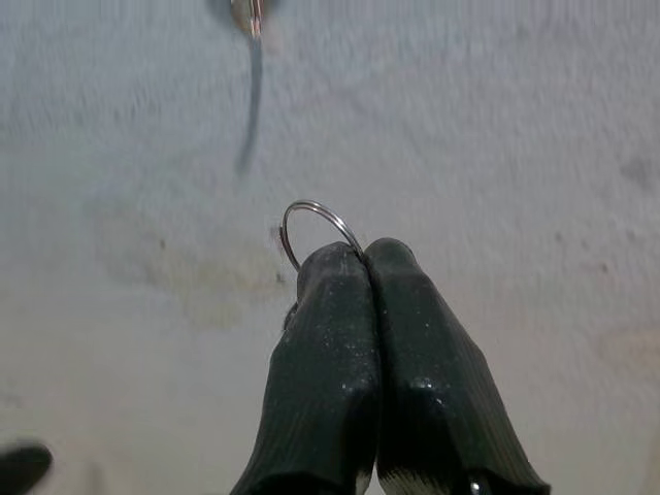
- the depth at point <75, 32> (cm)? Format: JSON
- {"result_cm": 16.5}
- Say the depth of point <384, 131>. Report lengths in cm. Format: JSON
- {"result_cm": 14.9}
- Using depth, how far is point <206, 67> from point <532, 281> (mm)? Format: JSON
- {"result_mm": 147}
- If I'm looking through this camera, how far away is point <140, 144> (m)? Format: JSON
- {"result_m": 0.182}
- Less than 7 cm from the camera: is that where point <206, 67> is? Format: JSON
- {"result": false}
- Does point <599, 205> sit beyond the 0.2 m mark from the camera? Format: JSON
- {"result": false}
